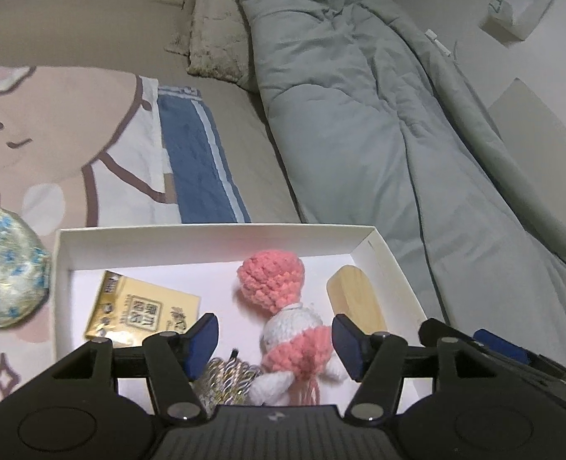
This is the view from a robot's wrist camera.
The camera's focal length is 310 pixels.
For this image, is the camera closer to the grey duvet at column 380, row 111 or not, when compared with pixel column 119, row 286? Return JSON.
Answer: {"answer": false}
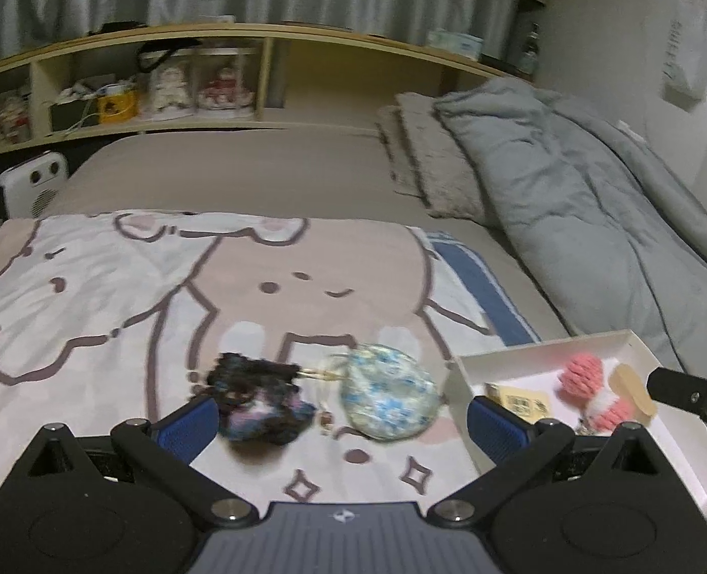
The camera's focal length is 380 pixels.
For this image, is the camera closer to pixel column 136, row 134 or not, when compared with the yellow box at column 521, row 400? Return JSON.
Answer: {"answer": false}
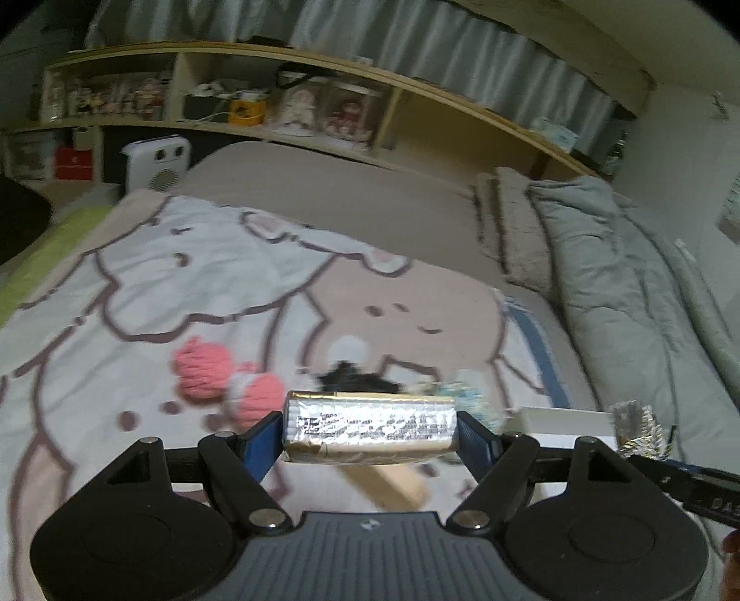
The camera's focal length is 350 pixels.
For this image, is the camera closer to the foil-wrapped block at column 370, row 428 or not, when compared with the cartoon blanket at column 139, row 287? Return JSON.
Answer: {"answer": true}
